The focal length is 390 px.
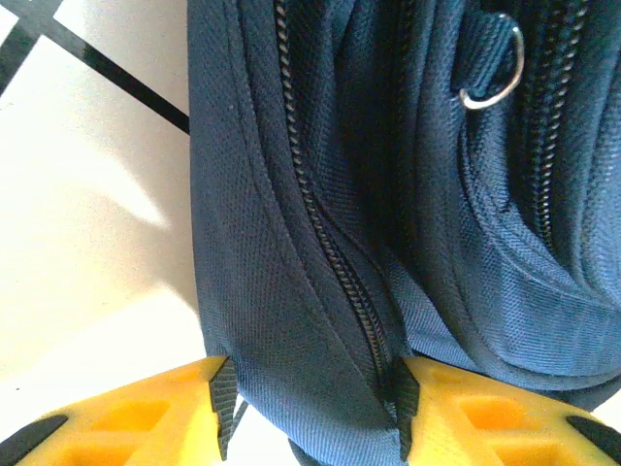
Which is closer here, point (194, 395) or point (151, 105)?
point (194, 395)

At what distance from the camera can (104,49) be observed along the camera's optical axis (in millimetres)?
83

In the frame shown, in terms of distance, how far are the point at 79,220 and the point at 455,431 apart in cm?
8.8

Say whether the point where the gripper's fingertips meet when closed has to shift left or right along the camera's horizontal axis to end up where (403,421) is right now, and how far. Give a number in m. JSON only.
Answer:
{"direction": "right", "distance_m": 0.020}

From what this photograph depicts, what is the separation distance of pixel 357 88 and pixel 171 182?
52 mm

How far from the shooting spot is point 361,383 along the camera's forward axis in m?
0.089

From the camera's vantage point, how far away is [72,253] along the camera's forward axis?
0.290 feet

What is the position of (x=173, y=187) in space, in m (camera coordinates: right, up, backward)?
(-0.035, 0.012, -0.100)

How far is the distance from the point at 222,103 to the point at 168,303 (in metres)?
0.060

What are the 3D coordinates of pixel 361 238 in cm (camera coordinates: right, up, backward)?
(1.3, -0.1, -9.8)

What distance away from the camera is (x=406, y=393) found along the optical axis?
0.280 feet

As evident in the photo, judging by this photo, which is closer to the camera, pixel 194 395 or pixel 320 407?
pixel 194 395

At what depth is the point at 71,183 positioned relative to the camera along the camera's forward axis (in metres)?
0.085

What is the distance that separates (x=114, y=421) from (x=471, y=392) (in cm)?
6.5

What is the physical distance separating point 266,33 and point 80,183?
0.054 metres

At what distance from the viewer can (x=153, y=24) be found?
88 mm

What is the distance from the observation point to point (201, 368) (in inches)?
3.23

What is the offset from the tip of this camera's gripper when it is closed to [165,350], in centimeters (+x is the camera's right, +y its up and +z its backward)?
(-4.2, 0.1, -1.5)

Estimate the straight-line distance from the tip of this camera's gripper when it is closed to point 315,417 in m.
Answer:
0.011

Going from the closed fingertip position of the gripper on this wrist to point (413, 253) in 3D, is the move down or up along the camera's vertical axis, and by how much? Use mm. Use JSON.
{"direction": "up", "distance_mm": 29}

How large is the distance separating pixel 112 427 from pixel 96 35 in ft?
0.258

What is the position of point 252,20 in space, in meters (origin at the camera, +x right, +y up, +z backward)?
(-0.010, 0.037, -0.066)

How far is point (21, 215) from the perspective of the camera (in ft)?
0.265

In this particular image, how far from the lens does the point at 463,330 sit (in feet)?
0.339
